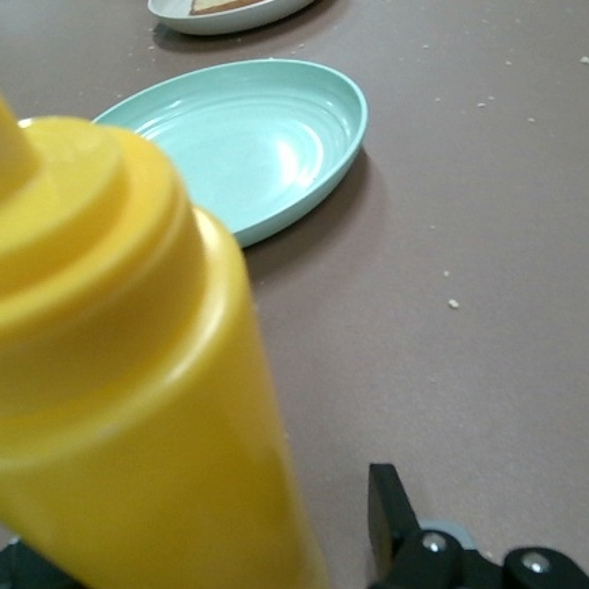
Answer: to be horizontally centred in the photo, the yellow squeeze bottle moves right.
best vertical move in the frame to get closer to the yellow squeeze bottle: up
depth from camera, the yellow squeeze bottle vs the mint-green plate at pixel (260, 135): closer
